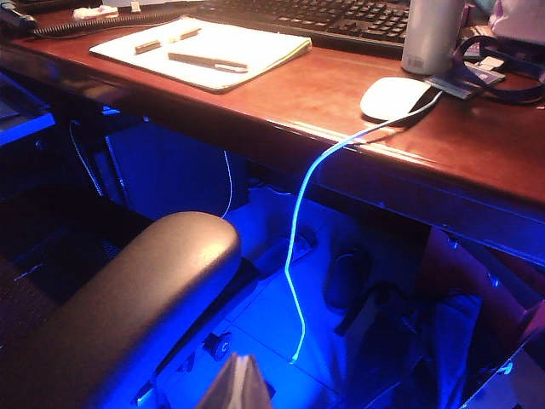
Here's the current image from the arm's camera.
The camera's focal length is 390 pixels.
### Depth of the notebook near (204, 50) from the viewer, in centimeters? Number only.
59.9

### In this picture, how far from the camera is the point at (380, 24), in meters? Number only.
0.624

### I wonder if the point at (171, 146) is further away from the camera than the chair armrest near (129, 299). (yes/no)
Yes.

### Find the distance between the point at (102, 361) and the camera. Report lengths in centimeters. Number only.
27.0

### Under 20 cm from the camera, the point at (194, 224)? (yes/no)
No.

